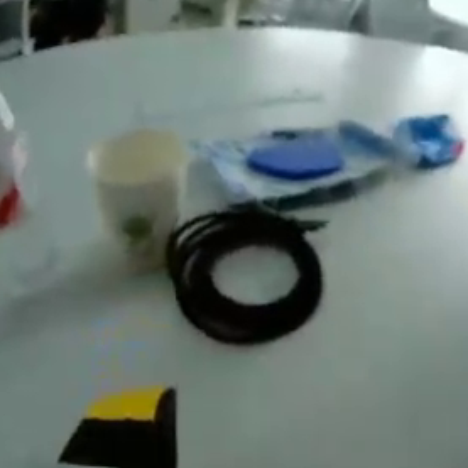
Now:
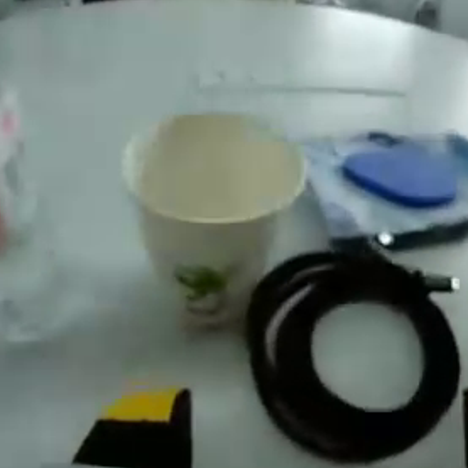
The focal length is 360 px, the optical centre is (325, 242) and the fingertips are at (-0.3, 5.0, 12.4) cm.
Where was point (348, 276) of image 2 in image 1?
[241, 227]
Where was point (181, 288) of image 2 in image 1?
[126, 237]
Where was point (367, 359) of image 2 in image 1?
[256, 278]
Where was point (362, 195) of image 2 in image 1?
[260, 176]
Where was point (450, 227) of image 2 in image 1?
[328, 189]
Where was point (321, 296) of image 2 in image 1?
[221, 241]
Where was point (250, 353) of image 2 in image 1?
[174, 283]
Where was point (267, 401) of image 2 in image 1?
[187, 311]
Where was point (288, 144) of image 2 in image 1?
[195, 146]
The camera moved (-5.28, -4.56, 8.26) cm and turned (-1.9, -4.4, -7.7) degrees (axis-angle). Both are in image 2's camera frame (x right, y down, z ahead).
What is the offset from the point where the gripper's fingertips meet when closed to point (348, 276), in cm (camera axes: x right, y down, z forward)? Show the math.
Same point in image 1: (241, 227)
Lens distortion: small
Without the rotation = (241, 227) rotated by (1.9, 4.4, 7.7) degrees = (273, 206)
Shift in x = 273 − 348 = -75 px
Pixels from centre = 273 − 325 = -52 px
Depth = (focal length × move right − pixels from centre × move ahead) ÷ shift = (360 × (-5.28) − (-52) × 8.26) ÷ (-75) = (-1900.8 − (-429.52)) ÷ (-75) = -1471.28 ÷ (-75) = 19.6 cm
Right of the camera = (x − centre x) × depth ÷ focal length = (348 − 325) × 19.6 ÷ 360 = 1.3 cm
Down from the camera = (y − centre y) × depth ÷ focal length = (276 − 242) × 19.6 ÷ 360 = 1.9 cm
From the fingertips = (right, down, depth) − fingertips = (1.3, 1.9, 19.6) − (-0.3, 5.0, 12.4) = (1.6, -3.1, 7.2) cm
Would the fingertips close on that exact spot? no
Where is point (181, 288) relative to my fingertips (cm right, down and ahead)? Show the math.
Same point in image 1: (126, 237)
Lens distortion: too large to triangulate
Depth ≈ 13.4 cm
Right of the camera ≈ -5.7 cm
Down from the camera ≈ 1.8 cm
From the fingertips = (right, down, depth) − fingertips = (-5.7, 1.8, 13.4) − (-0.3, 5.0, 12.4) = (-5.4, -3.2, 1.0) cm
Would the fingertips close on that exact spot? no
